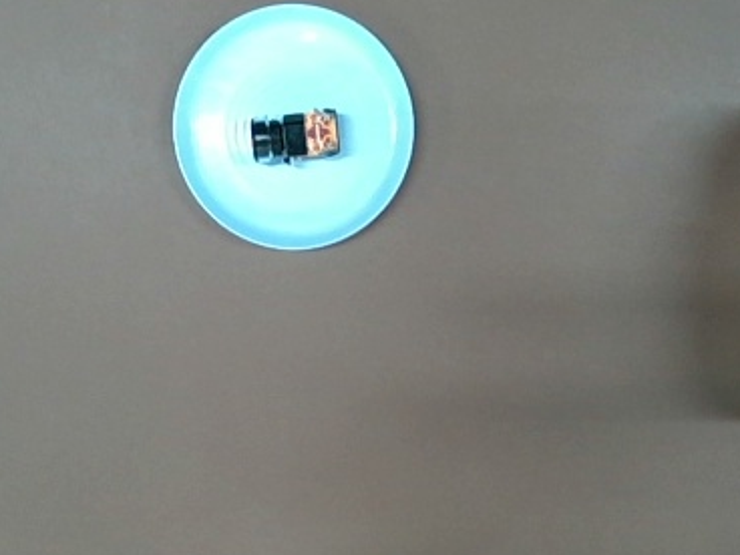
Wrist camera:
The camera is separated from the blue plate located at (278, 61) by 60.6 cm.
Side to side, the width of the blue plate located at (278, 61) is about 18.6 cm.
